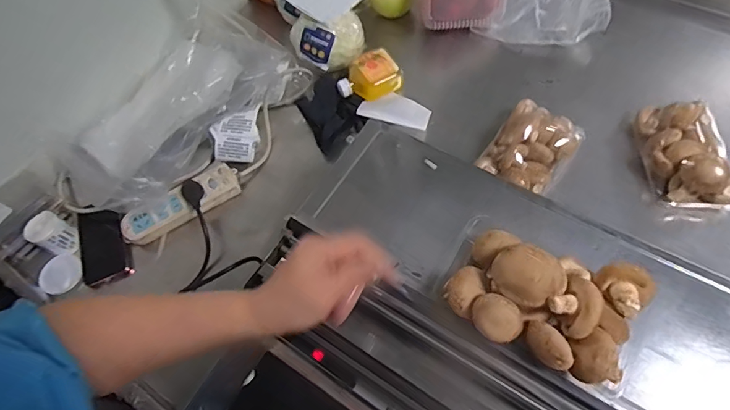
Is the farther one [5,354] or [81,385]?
[81,385]

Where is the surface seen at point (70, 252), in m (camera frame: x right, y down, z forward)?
(-0.476, 0.076, 0.698)

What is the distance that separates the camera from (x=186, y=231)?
71.1 cm

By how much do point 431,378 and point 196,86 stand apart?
1.883 feet

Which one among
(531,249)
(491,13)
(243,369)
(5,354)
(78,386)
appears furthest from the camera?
(491,13)

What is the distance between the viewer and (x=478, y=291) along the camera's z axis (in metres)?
0.41

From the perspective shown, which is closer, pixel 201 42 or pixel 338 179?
pixel 338 179

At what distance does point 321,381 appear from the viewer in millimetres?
486

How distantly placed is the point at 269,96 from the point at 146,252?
33.9cm

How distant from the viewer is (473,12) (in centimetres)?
79.8

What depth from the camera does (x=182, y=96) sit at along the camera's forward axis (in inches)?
27.31

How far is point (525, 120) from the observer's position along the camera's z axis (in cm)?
66.9

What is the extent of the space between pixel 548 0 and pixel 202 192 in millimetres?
723

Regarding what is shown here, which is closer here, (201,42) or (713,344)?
(713,344)

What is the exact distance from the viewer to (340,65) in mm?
792

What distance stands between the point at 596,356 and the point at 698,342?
0.13m

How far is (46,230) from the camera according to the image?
2.158 feet

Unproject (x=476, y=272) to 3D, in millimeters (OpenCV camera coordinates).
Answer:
(107, 65, 423)

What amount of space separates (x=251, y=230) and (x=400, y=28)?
0.54 m

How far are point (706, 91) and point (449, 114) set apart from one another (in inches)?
17.31

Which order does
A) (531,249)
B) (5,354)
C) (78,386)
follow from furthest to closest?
1. (531,249)
2. (78,386)
3. (5,354)

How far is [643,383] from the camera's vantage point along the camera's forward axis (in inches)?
16.16

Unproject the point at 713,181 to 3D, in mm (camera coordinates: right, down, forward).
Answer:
(476, -33, 613)
